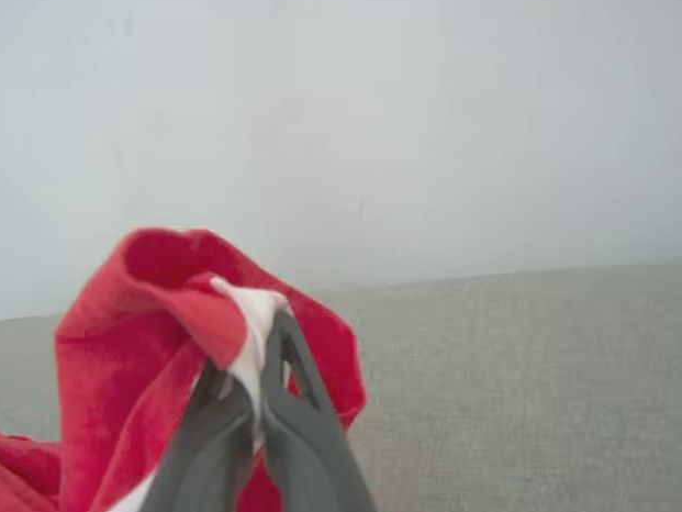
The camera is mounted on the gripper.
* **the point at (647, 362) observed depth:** 28 centimetres
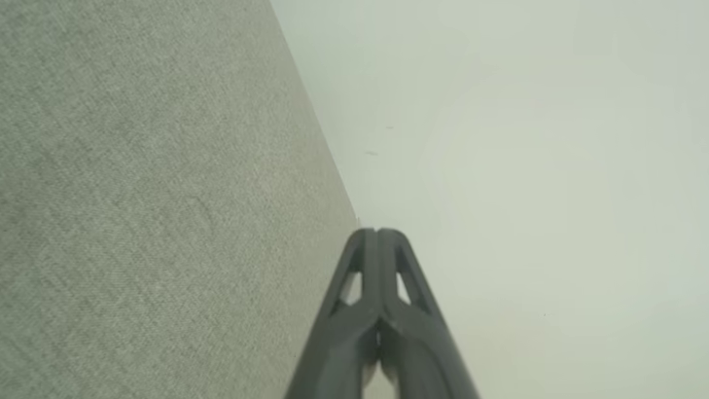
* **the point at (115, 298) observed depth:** 17 centimetres
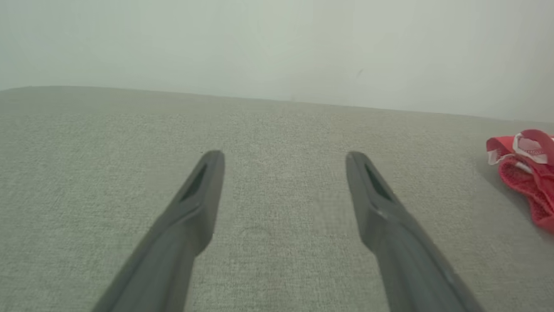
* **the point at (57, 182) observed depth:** 24 centimetres
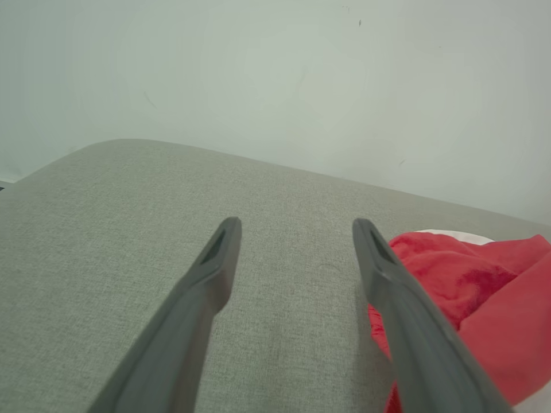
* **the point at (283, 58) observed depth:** 53 centimetres
